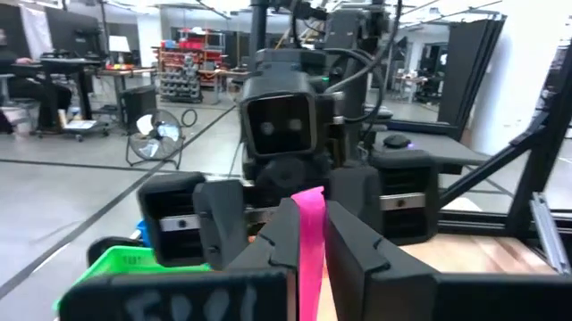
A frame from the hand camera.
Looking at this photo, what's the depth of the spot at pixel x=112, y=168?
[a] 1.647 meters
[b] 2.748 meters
[b] 2.748 meters

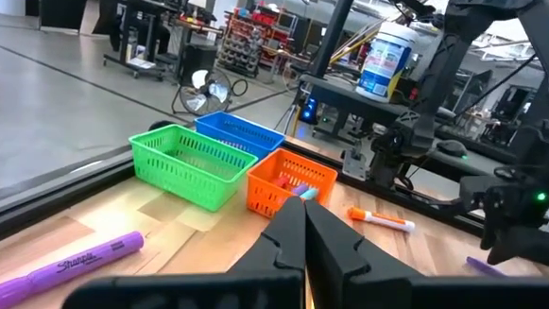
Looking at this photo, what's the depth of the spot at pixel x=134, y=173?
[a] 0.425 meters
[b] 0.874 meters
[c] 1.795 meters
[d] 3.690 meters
[a] 0.425 meters

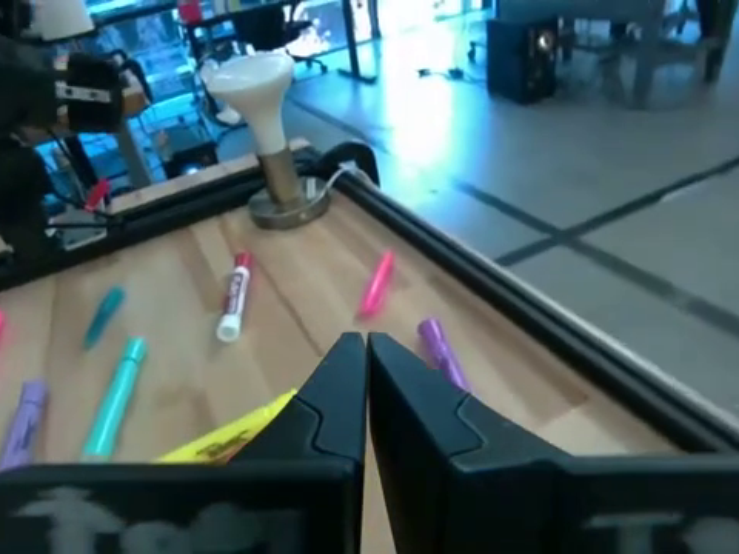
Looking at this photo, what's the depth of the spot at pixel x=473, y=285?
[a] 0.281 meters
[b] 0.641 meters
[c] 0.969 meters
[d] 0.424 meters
[d] 0.424 meters

